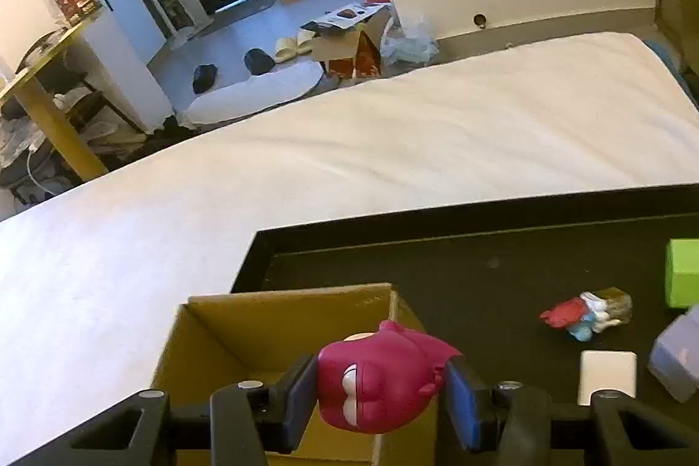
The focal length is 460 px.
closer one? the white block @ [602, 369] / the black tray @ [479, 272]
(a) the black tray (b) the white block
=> (b)
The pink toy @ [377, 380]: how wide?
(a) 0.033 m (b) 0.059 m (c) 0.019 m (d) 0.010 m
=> (a)
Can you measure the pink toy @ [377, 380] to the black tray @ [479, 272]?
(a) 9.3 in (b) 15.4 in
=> (a)
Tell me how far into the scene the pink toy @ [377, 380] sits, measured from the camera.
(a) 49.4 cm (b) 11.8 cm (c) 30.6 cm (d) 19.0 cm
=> (b)
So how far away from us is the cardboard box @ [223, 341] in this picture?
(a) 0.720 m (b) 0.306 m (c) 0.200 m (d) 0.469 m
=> (b)
